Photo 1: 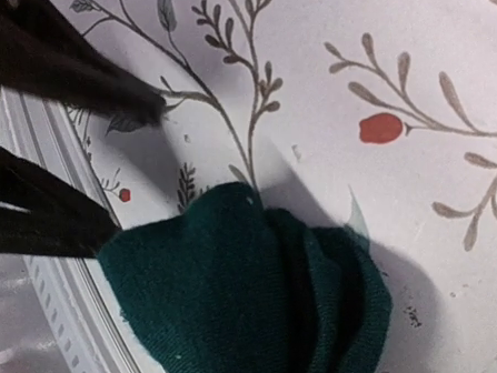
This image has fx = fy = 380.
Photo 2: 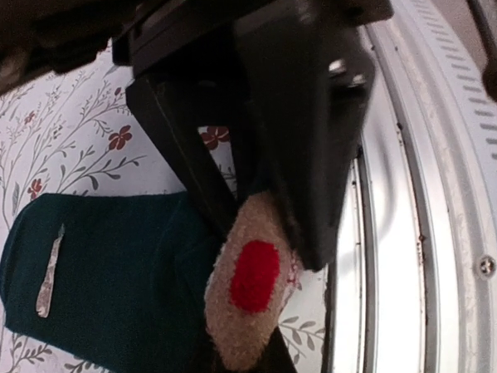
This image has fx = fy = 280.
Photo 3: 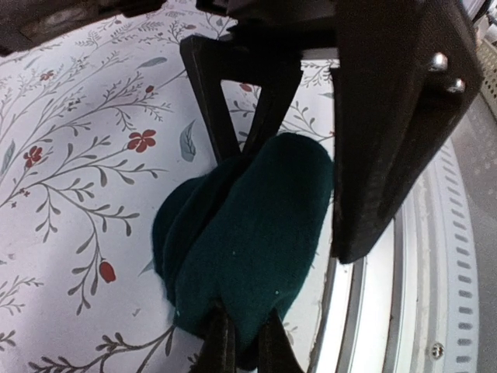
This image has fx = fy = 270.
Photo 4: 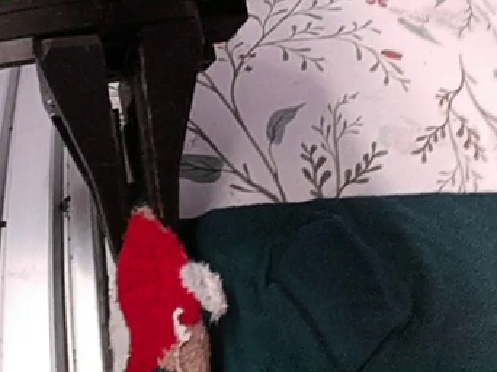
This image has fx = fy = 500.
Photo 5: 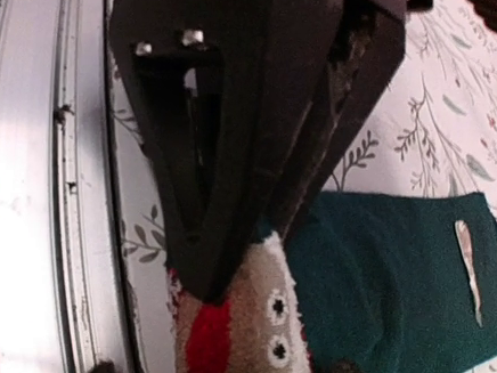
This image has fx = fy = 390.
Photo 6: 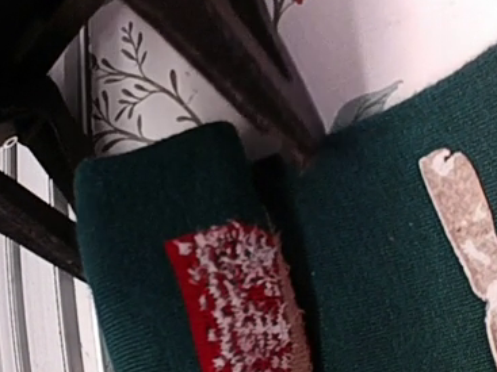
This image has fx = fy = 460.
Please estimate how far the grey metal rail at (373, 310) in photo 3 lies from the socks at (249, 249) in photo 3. Best guess: 8.8cm.
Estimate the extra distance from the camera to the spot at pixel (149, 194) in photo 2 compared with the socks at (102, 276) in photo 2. It's 2.2cm deeper.
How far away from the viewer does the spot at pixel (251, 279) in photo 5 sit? About 8.8cm from the camera.
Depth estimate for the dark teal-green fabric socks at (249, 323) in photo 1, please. 6.8cm or so.
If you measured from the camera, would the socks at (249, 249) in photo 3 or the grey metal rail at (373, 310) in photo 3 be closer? It looks like the socks is nearer.
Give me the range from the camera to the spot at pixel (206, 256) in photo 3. The spot at pixel (206, 256) in photo 3 sits about 8.9cm away.
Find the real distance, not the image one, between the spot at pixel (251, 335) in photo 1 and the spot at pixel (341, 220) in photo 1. It comes to 3.7cm.
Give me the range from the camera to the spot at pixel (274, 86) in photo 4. It's roughly 23.4cm from the lens.
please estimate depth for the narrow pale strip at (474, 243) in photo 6 I'd estimate 8.2cm.
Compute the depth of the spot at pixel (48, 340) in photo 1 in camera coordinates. 22.8cm or so.
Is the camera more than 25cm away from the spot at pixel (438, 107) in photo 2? No.
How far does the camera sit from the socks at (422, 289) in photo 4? It's about 15.5cm away.
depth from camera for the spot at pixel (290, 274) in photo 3 I'd say 8.5cm.
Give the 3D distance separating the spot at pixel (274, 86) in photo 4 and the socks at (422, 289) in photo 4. The distance is about 12.2cm.
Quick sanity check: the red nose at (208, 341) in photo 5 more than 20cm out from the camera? No.
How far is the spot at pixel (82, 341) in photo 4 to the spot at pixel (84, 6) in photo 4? approx 11.0cm
